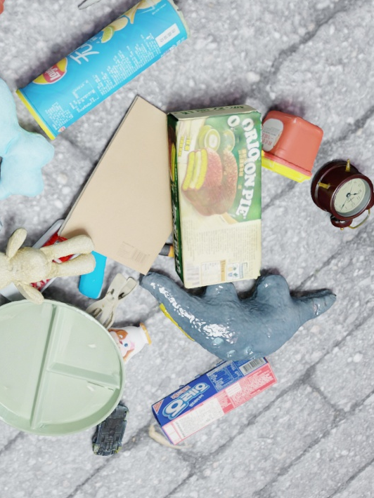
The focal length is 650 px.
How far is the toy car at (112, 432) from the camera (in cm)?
104.6
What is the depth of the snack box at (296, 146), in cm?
89.2
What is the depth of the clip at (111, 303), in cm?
93.2
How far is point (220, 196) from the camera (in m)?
0.846
